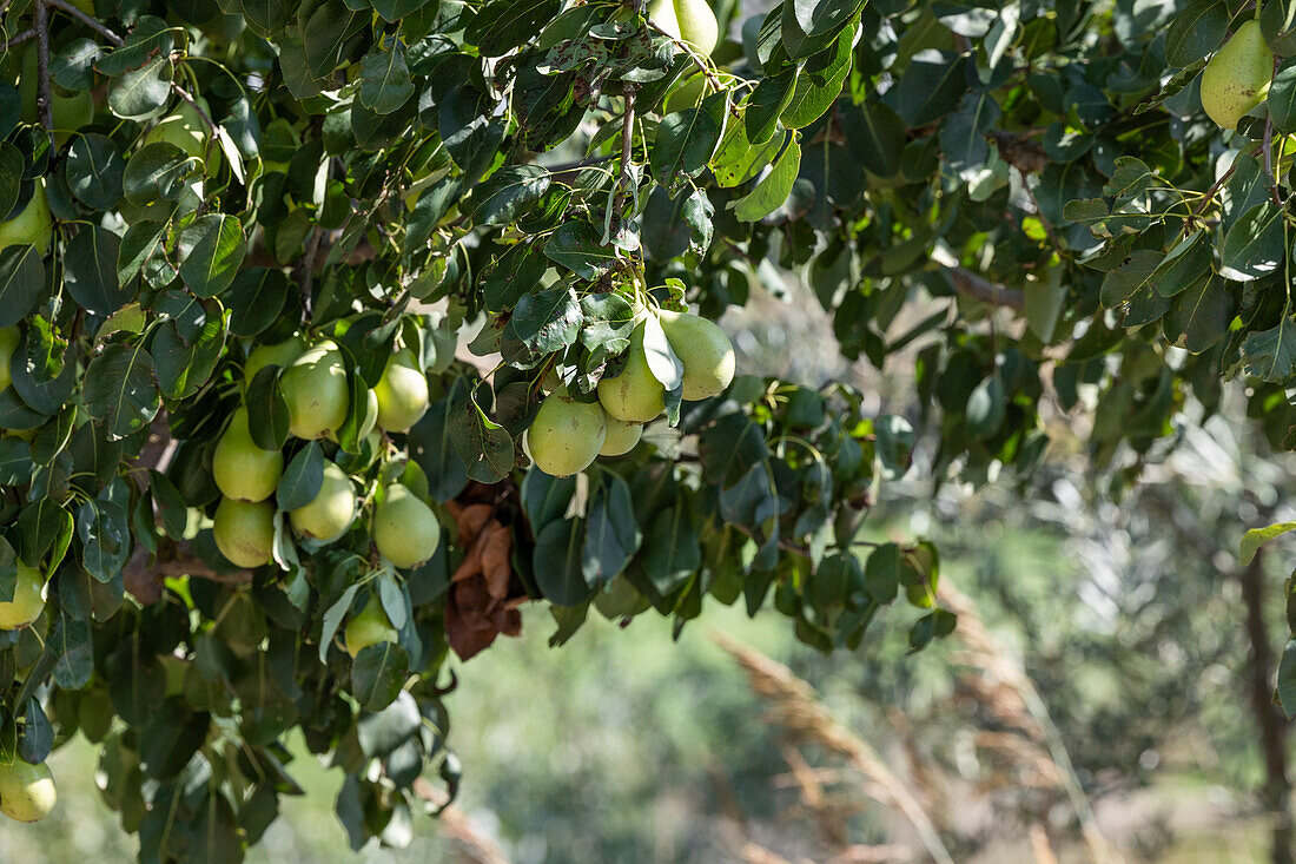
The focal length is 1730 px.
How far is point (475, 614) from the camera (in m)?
1.682
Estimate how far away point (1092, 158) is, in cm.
171.7
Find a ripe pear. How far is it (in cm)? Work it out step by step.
Position in the image: (1236, 76)
Edge pixels: (1217, 123), (1258, 22)
Size in pixels = sqrt((1258 - 1217)**2 + (123 - 22)**2) = 109 px
Physical size ~ 7.9 cm
Distance = focal length * physical size / size in pixels = 1730 * 7.9 / 109 = 125.4 cm
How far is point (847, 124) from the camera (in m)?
1.710
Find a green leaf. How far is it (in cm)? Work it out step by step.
Position in the image: (121, 389)
Edge pixels: (120, 343), (124, 437)
Size in pixels = sqrt((124 - 120)**2 + (437 - 343)**2) = 94 px
Physical size ~ 7.0 cm
Distance = focal length * physical size / size in pixels = 1730 * 7.0 / 94 = 128.8 cm
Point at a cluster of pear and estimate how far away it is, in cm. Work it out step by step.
Position in the image: (338, 489)
Edge pixels: (237, 565), (405, 349)
Size in pixels = sqrt((405 - 237)**2 + (565 - 349)**2) = 274 px
Physical size ~ 22.6 cm
Distance = focal length * physical size / size in pixels = 1730 * 22.6 / 274 = 142.7 cm
